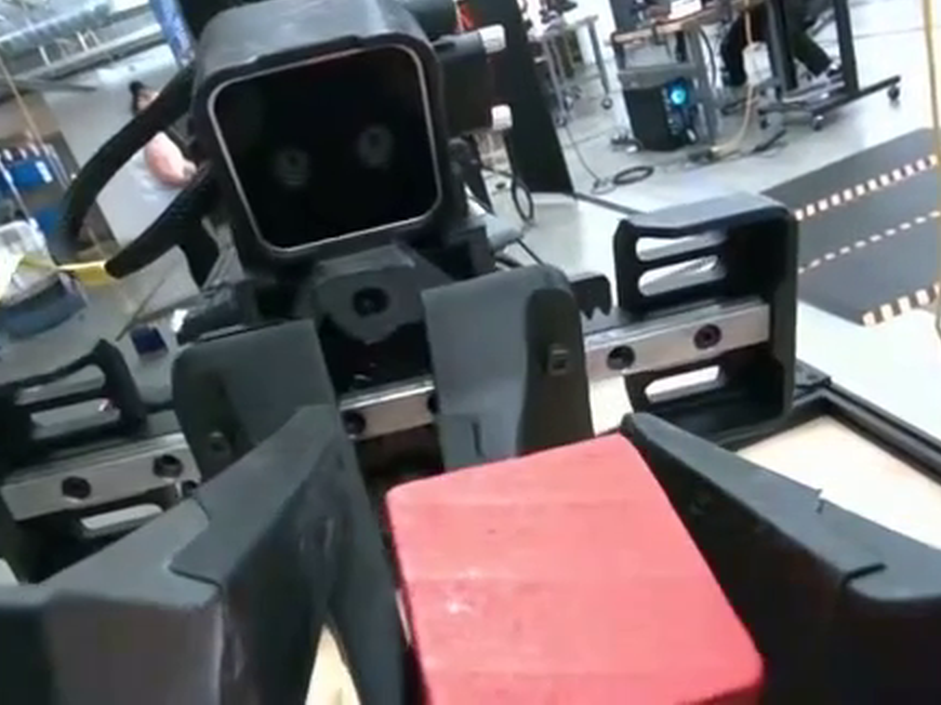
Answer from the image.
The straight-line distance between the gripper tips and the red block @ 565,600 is 3.9 cm.
